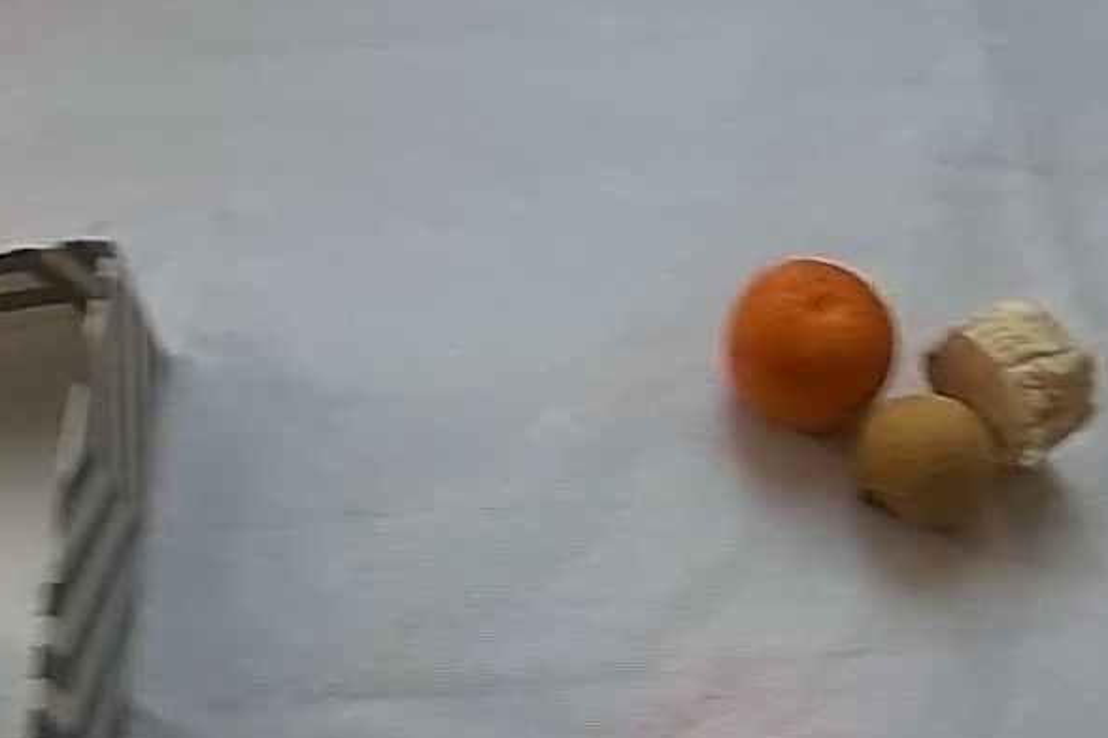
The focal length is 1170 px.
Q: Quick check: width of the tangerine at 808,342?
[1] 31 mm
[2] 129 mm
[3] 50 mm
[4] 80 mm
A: 1
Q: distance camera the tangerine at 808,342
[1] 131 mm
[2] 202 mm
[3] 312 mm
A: 2
